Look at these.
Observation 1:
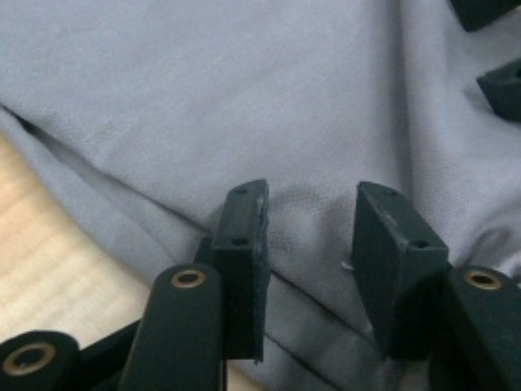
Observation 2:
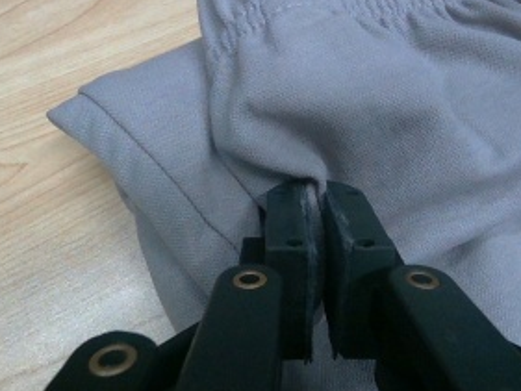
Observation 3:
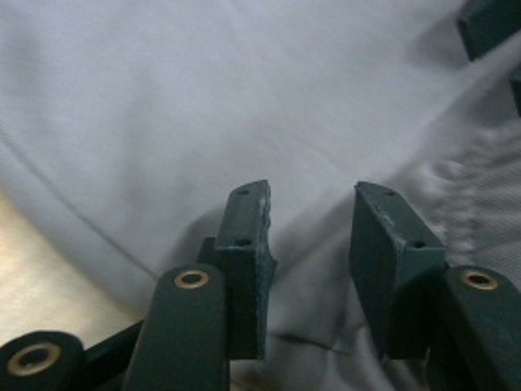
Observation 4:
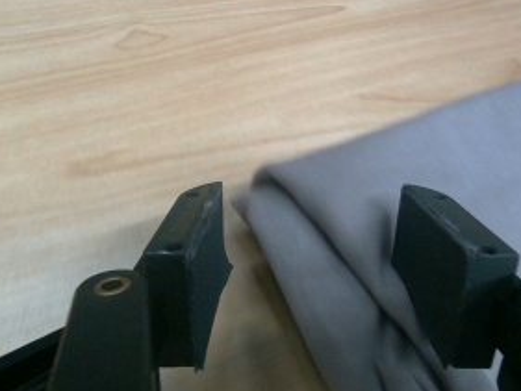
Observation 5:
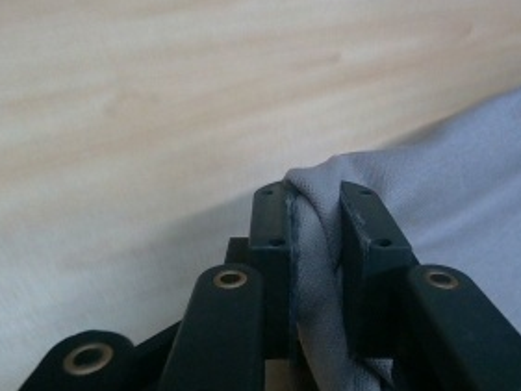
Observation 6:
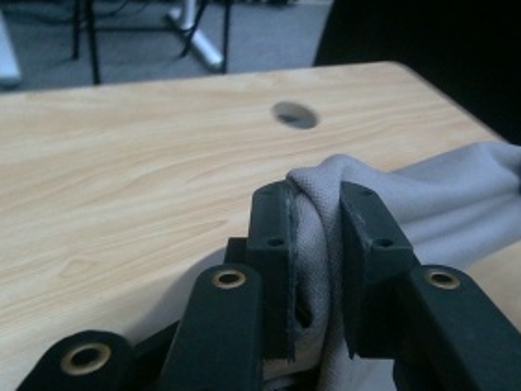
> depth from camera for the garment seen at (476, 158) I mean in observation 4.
14.0 cm
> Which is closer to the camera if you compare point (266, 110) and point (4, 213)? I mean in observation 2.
point (266, 110)
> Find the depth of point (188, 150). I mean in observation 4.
14.6 cm
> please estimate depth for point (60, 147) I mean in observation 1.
11.1 cm
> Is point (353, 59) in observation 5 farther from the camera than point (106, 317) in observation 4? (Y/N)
Y
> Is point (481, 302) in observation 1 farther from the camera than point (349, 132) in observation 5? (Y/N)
N
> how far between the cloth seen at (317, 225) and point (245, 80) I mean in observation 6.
38.2 cm
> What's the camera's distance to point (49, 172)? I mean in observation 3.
10.5 cm
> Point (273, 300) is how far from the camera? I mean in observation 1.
9.1 cm
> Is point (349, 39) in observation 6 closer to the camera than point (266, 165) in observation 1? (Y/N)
N
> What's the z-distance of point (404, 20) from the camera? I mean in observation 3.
18.0 cm
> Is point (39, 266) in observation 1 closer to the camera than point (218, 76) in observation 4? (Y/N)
Y
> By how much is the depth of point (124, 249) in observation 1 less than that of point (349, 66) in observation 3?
7.0 cm
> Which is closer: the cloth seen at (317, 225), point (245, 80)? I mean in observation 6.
the cloth seen at (317, 225)
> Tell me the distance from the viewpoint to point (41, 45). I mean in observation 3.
12.9 cm
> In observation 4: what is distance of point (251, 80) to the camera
16.9 cm
